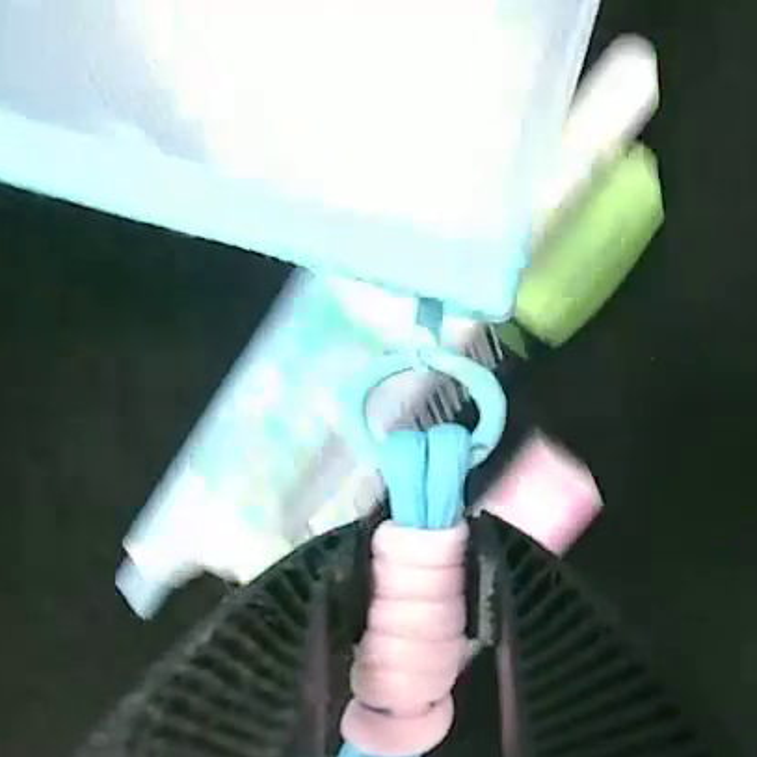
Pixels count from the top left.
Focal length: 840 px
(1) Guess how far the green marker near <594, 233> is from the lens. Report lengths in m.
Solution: The depth is 0.179 m.
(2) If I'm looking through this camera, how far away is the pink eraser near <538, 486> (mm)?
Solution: Around 189 mm.
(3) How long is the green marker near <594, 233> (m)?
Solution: Probably 0.045 m.
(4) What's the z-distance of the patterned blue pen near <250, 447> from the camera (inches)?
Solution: It's 7.1 in away.
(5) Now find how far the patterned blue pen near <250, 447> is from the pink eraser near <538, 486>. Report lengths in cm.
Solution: 6.4 cm or so.
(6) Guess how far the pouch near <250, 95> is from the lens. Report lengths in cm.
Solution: Roughly 17.2 cm.
